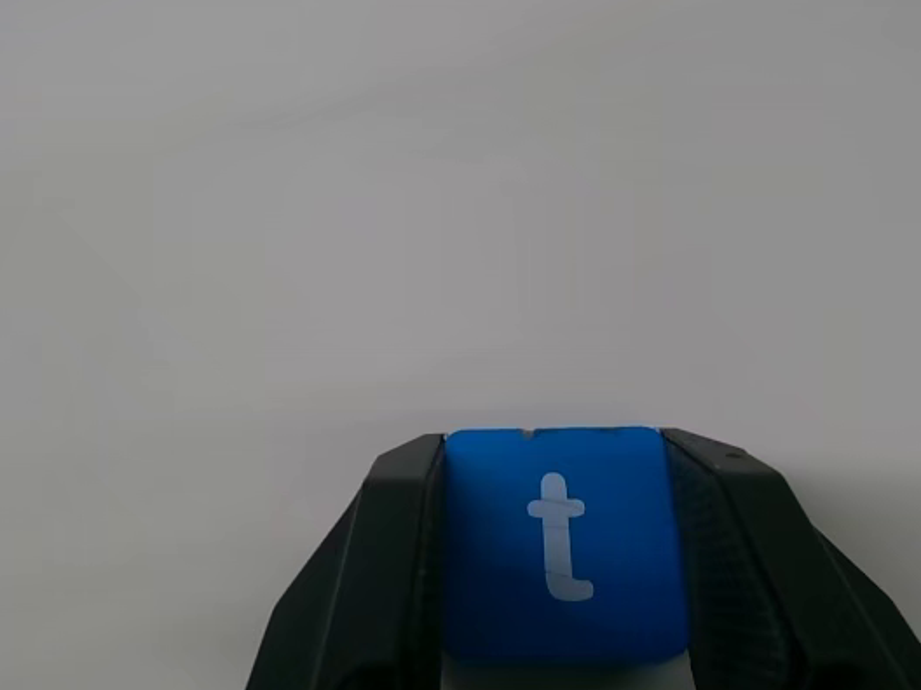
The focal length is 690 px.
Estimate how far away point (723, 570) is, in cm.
7.1
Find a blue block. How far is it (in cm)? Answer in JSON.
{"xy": [564, 565], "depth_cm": 8.7}
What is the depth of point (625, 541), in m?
0.09
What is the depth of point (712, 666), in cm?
7.5
